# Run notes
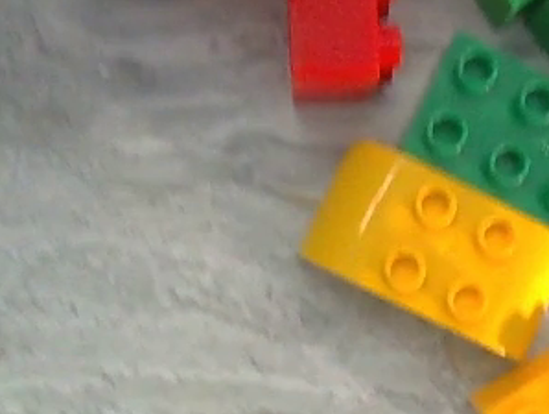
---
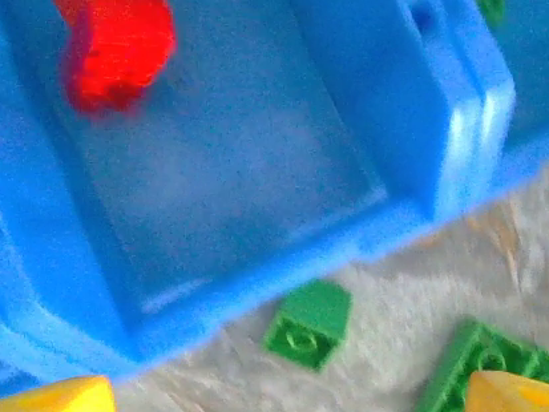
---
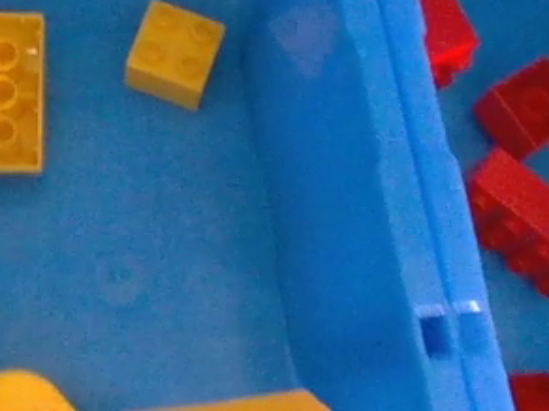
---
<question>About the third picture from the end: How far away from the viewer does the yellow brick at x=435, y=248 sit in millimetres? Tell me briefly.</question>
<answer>Roughly 162 millimetres.</answer>
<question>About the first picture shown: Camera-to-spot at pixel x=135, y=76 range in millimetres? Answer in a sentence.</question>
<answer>The spot at pixel x=135, y=76 sits about 188 millimetres away.</answer>
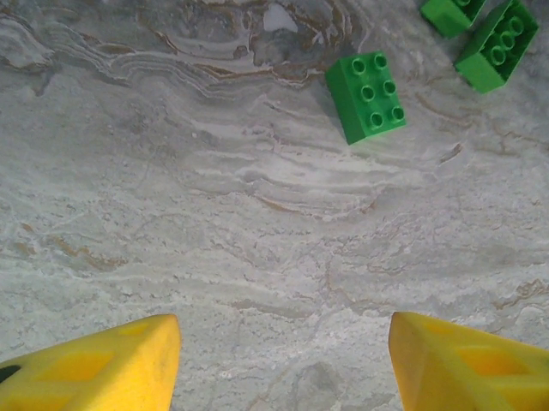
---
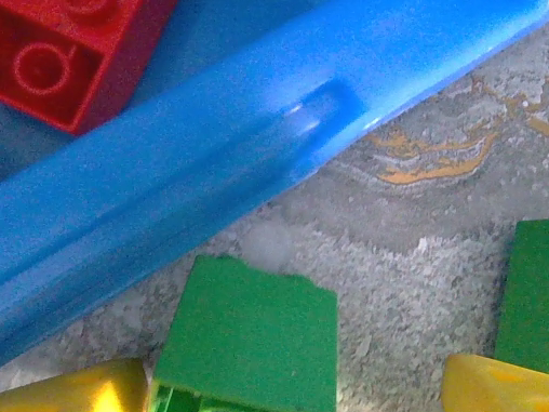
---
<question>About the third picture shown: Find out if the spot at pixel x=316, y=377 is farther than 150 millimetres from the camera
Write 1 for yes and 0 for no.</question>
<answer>1</answer>
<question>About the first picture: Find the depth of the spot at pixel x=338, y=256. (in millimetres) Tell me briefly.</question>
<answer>Looks like 167 millimetres.</answer>
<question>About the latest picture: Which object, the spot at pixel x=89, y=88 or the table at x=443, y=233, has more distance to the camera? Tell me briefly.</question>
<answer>the table at x=443, y=233</answer>
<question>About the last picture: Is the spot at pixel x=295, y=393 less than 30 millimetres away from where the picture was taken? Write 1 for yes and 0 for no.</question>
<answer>0</answer>
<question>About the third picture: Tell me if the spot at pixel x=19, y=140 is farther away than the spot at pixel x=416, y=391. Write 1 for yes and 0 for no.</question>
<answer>1</answer>
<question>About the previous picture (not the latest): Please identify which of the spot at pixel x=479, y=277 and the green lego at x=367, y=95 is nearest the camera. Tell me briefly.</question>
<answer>The green lego at x=367, y=95, it seems.</answer>
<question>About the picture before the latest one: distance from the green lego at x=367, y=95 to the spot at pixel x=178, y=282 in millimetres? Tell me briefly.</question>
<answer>Straight line: 147 millimetres.</answer>
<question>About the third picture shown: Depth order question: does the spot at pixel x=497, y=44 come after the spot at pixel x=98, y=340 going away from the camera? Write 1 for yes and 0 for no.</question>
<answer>1</answer>
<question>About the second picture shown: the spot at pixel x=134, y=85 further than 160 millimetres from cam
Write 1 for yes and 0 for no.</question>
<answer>1</answer>
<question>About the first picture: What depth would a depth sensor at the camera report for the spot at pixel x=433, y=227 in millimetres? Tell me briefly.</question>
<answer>Estimated at 163 millimetres.</answer>
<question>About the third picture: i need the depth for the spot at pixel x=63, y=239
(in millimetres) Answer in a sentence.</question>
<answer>That's 281 millimetres.</answer>
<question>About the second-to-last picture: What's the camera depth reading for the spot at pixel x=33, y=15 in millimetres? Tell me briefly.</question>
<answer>159 millimetres from the camera.</answer>
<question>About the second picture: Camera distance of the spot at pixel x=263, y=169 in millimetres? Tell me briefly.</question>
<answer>Depth: 260 millimetres.</answer>
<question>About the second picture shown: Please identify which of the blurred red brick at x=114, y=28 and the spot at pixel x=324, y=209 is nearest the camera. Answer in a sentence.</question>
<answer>It looks like the blurred red brick at x=114, y=28 is nearer.</answer>
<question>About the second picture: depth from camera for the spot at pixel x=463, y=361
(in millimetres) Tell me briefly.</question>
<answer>Looks like 241 millimetres.</answer>
